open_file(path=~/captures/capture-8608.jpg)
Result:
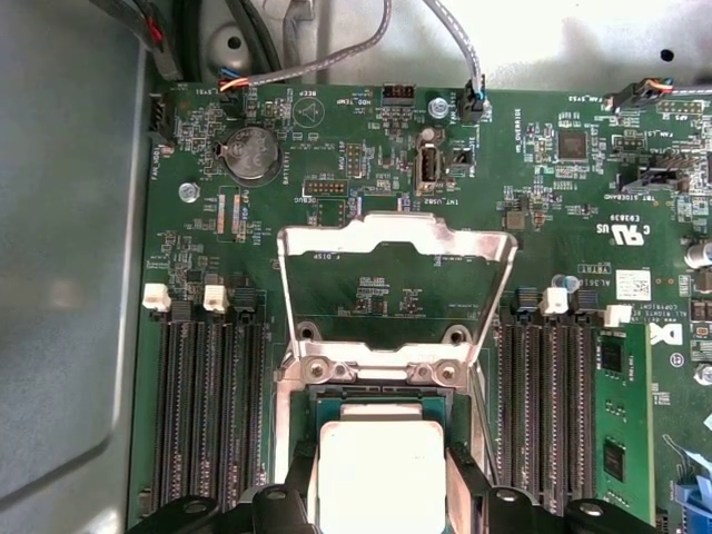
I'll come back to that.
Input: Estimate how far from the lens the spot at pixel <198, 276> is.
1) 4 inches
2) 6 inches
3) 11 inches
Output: 2
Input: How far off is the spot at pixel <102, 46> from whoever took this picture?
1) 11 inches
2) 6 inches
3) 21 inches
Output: 2
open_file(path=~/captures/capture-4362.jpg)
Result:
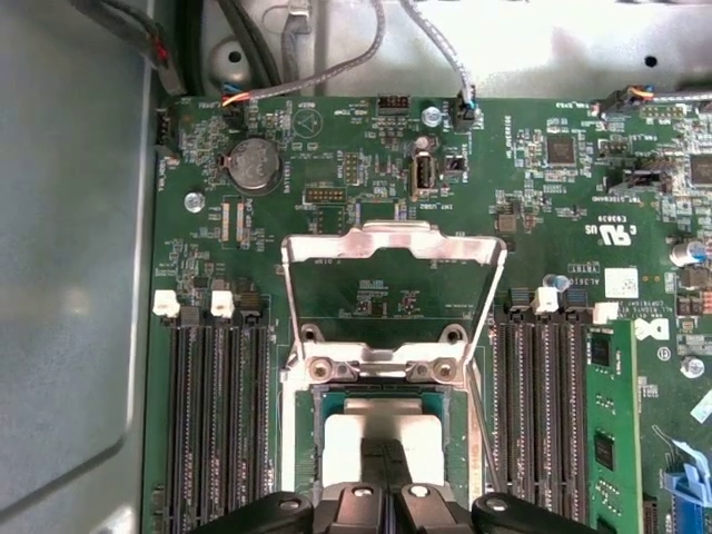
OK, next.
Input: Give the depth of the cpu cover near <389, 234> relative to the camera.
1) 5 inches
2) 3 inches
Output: 1
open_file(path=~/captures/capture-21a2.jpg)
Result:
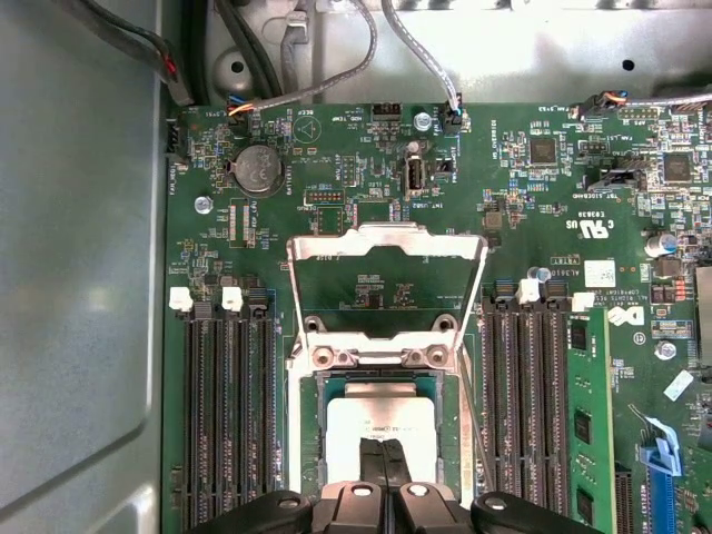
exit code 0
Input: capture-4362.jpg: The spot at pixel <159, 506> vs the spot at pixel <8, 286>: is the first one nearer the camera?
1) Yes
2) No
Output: 2
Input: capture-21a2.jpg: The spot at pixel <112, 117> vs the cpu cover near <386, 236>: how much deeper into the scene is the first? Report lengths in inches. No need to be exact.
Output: 1 inch
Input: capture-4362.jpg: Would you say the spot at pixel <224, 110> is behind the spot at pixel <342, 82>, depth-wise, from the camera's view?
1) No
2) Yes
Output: 1
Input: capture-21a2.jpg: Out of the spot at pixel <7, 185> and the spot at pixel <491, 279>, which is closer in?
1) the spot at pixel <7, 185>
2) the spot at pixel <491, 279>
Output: 1
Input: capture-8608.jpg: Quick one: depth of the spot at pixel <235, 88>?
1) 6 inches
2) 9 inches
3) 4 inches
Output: 1
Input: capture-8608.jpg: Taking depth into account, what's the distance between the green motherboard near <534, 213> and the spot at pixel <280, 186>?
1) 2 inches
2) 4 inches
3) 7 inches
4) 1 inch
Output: 2
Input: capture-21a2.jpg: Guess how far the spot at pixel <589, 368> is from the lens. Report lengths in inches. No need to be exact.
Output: 6 inches
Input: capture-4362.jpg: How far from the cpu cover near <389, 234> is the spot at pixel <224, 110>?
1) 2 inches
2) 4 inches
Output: 2
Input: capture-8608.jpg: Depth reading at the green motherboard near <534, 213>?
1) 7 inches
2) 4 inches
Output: 1
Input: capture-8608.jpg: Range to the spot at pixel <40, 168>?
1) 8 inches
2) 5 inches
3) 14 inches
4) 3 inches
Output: 2
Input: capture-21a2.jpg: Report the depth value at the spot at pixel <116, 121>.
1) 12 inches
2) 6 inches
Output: 2
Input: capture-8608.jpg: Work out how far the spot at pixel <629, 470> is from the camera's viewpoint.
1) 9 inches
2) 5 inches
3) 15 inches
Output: 2
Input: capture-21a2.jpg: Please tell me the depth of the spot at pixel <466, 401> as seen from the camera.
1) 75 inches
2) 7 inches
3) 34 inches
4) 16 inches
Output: 2
